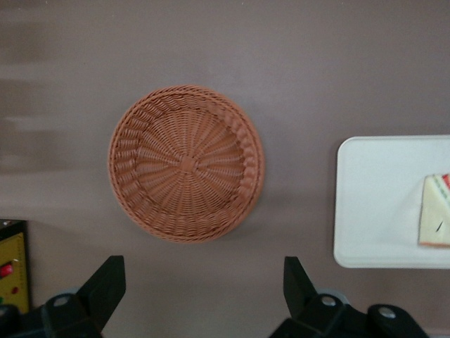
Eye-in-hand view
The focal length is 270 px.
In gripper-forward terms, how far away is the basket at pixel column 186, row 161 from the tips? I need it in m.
0.386
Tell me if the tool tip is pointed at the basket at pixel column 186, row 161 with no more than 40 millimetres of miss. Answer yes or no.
no
